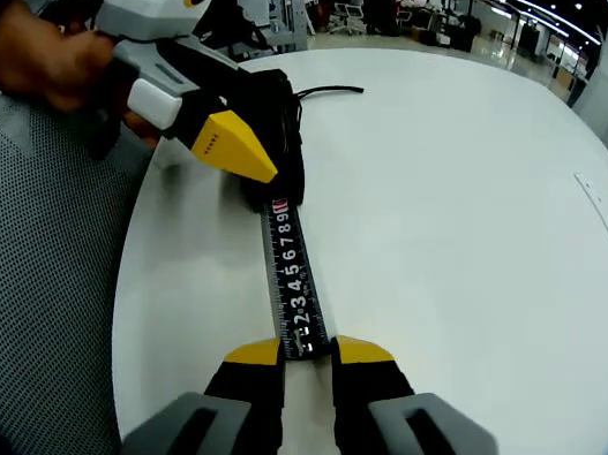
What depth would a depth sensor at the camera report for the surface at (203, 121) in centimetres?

11.2

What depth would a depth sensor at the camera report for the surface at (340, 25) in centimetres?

310.1

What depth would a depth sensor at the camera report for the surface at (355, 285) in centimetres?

14.4

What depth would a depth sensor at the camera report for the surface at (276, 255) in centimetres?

14.0

